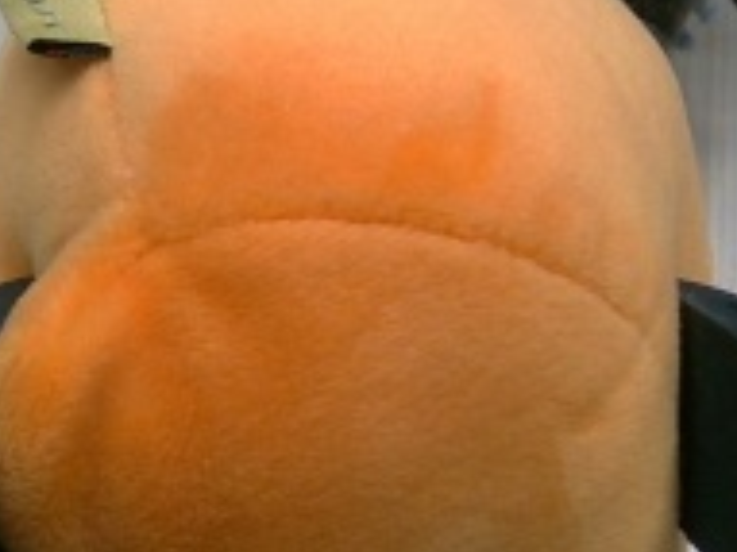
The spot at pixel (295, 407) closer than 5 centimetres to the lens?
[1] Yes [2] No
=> 2
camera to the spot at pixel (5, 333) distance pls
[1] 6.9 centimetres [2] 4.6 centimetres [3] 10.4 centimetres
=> 1
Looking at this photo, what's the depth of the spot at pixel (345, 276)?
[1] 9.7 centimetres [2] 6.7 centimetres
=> 2
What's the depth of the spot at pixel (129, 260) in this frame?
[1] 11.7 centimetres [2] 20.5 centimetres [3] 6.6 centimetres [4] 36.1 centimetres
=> 3
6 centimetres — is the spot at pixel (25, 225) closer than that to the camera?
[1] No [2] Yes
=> 1
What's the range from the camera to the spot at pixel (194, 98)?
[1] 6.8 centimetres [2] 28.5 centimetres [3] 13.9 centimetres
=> 1
